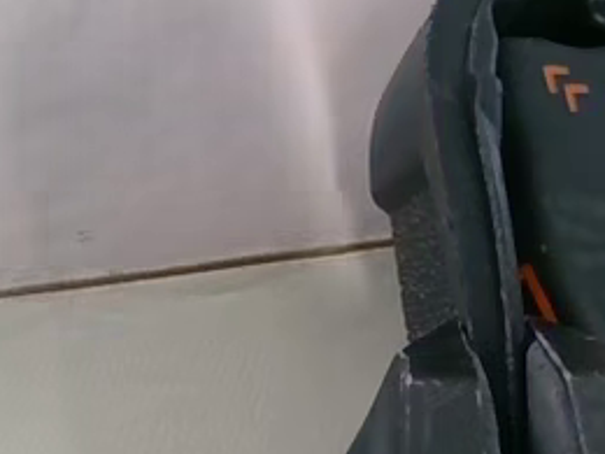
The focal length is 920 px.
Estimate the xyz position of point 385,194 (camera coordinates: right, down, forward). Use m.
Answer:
(0.011, -0.004, 0.118)

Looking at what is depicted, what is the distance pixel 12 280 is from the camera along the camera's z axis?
12.1 centimetres

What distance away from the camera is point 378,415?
76mm

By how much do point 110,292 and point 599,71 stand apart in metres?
0.068

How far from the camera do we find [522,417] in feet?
0.279

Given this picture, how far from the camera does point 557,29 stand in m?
0.113

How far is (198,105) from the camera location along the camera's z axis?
135 millimetres

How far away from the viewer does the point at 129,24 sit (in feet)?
0.454

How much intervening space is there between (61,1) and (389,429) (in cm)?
9.0

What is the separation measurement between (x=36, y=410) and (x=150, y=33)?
56 millimetres

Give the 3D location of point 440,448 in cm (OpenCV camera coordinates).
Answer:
(1.1, 1.7, 6.9)

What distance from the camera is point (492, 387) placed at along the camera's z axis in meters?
0.087

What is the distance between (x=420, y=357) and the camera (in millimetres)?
87

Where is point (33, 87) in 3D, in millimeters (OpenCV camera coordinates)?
(-36, -19, 131)

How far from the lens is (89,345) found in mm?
120

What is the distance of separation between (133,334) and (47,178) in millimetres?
24
